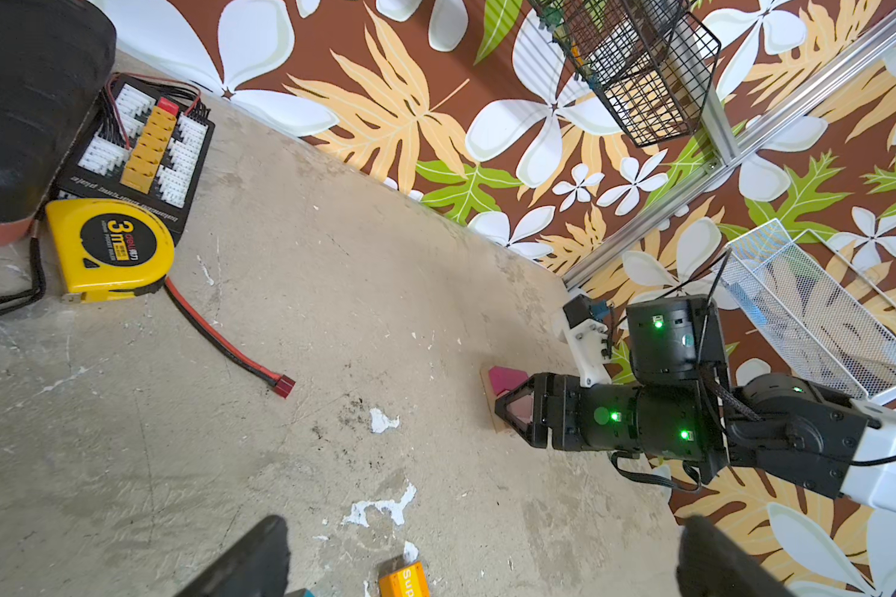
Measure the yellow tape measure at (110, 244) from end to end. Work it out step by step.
Real span ~ 5.9 cm
Opposite edges: (106, 199), (116, 299)
Span in the image = sqrt((116 - 106)**2 + (299 - 199)**2) = 100 px
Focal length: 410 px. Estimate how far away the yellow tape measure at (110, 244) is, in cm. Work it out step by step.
Depth = focal length * real span / span in the image = 410 * 5.9 / 100 = 24.2 cm
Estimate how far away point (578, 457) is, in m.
0.552
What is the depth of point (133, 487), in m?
0.213
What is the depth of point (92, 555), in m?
0.191
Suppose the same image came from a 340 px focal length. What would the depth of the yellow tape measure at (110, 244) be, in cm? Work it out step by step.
Depth = focal length * real span / span in the image = 340 * 5.9 / 100 = 20.1 cm
